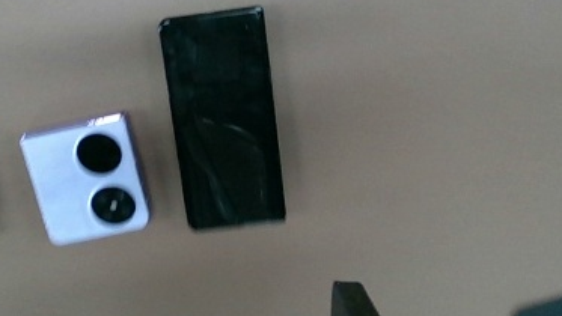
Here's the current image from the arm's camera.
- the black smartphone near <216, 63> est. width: 2.7 inches.
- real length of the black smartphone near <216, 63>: 6.1 inches.
